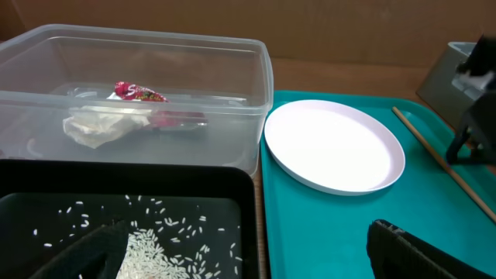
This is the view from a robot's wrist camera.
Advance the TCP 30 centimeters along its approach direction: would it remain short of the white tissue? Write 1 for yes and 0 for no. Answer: 0
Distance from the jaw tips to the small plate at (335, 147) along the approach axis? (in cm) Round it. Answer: 24 centimeters.
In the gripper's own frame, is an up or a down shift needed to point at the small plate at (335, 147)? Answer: Down.
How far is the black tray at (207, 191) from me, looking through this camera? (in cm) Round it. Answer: 27 centimeters.
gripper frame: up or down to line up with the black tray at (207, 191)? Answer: Down.
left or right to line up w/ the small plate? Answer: Right.
